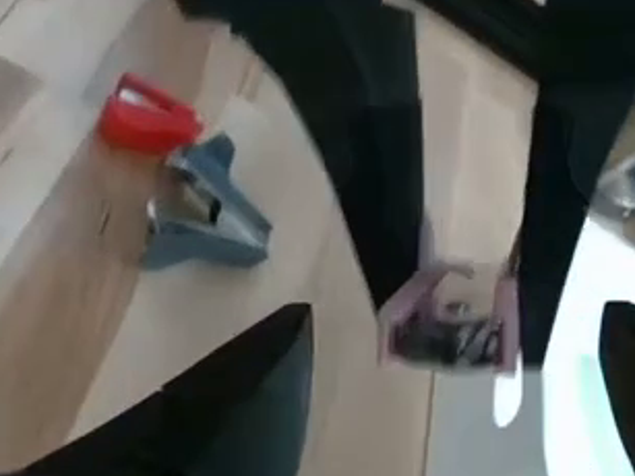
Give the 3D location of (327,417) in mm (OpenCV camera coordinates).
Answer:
(5, 72, 272)

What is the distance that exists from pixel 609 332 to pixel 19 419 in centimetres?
18.9

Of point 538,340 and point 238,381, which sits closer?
point 238,381

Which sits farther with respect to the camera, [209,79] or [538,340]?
[209,79]

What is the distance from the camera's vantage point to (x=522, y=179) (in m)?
0.417

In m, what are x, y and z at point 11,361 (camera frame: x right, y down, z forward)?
(-0.097, 0.039, 0.229)

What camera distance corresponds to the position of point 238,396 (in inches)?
2.96

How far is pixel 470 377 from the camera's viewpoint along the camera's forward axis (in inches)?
10.74

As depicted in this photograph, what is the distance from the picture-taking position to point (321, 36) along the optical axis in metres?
0.106

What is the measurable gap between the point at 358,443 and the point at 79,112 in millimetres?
176

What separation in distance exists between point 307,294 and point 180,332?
0.194 ft

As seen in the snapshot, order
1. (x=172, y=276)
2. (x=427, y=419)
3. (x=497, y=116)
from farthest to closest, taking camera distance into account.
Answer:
(x=497, y=116) → (x=427, y=419) → (x=172, y=276)

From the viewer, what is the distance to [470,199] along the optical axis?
1.250 ft

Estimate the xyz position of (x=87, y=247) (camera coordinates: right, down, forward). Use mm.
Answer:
(-83, 3, 259)

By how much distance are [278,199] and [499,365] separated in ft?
0.721

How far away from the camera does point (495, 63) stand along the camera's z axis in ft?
1.535

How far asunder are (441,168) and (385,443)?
168 millimetres

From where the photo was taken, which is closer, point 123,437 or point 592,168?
point 123,437

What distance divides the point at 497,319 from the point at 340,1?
0.186ft

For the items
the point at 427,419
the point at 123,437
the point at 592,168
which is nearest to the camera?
the point at 123,437

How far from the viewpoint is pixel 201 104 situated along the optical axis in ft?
1.042

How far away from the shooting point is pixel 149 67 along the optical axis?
314mm

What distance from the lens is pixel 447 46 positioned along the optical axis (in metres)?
0.446
